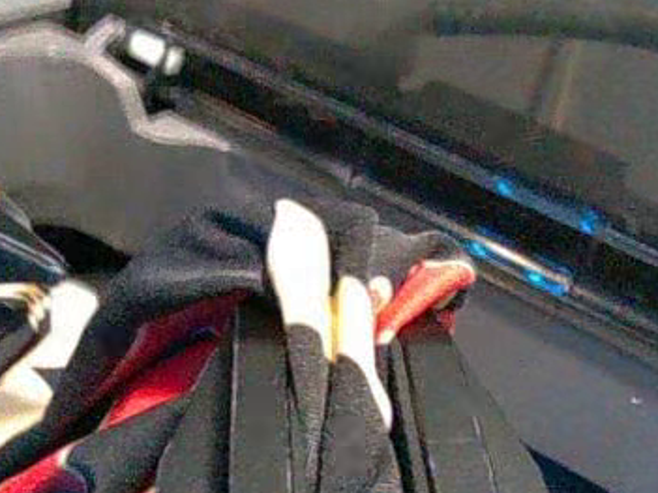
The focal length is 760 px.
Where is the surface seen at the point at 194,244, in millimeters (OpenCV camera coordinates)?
(-20, 0, 108)

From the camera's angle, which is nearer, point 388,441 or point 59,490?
point 388,441

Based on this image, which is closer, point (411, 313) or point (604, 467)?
point (411, 313)

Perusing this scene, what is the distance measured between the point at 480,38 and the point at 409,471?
26.0 cm

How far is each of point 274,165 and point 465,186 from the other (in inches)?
3.12

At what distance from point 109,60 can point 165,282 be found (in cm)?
25.9

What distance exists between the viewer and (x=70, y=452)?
0.378 ft

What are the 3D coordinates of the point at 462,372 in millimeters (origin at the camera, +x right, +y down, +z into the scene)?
(15, 14, 90)

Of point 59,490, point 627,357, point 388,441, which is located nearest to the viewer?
point 388,441

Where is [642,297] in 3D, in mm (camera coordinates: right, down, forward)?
(119, 19, 306)

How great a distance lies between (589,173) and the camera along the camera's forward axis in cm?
30.9

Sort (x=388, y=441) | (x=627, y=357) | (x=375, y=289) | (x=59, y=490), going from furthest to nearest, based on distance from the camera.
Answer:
(x=627, y=357), (x=59, y=490), (x=375, y=289), (x=388, y=441)

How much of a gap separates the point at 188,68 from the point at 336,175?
8.9 cm

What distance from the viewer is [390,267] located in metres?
0.10

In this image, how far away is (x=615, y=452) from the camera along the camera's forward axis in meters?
0.31

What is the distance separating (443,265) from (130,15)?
294 millimetres

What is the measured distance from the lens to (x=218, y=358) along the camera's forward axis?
0.09 m

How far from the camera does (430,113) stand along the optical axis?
32.5 cm

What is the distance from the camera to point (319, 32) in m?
0.33

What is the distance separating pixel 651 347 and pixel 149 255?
234 mm

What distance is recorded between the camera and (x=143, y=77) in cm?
34.2

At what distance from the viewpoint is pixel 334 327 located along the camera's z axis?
0.09 m
